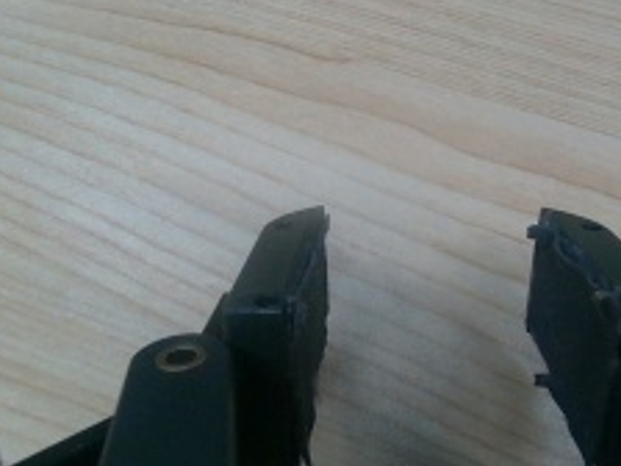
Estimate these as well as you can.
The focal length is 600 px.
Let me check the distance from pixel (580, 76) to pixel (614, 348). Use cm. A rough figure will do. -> Approx. 11 centimetres.
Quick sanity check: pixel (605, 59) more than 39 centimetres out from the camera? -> No.
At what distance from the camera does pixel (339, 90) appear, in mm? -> Approx. 155 millimetres.
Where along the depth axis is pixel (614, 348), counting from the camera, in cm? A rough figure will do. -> Approx. 7 centimetres.
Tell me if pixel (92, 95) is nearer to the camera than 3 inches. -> No.
